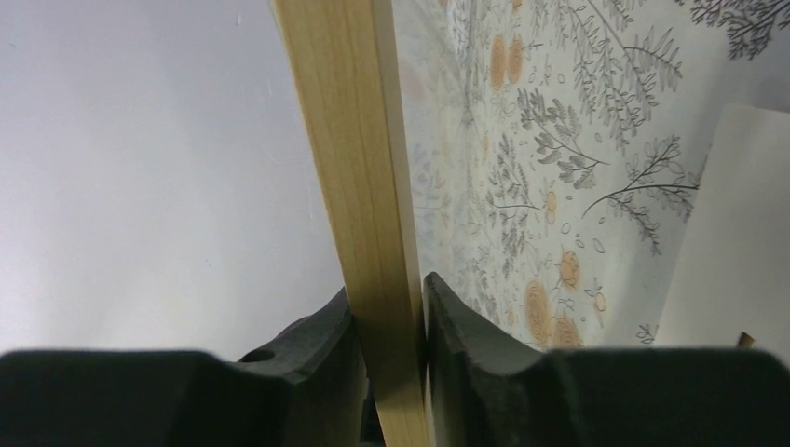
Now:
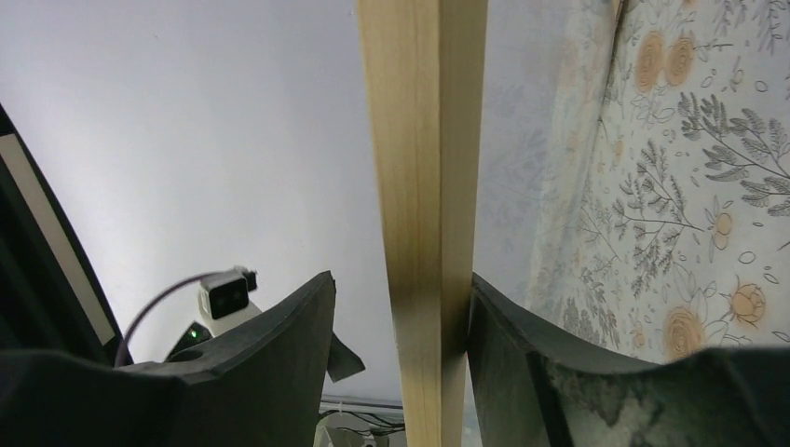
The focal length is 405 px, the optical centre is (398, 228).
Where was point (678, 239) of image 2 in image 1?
[527, 220]
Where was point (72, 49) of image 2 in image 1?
out of view
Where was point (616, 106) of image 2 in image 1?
[481, 105]
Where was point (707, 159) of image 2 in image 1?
[537, 145]
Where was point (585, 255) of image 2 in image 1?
[472, 247]
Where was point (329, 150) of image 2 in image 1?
[228, 163]
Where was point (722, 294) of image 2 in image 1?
[555, 264]
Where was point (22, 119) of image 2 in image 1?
out of view
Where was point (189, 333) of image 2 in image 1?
hidden
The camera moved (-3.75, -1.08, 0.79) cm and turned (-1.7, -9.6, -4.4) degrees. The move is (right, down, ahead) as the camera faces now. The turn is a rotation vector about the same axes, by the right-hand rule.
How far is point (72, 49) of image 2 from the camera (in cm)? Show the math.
Same point in image 1: out of view, so can't triangulate
Estimated depth ≈ 63.6 cm
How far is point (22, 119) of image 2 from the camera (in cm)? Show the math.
Same point in image 1: out of view, so can't triangulate
Estimated depth ≈ 72.0 cm
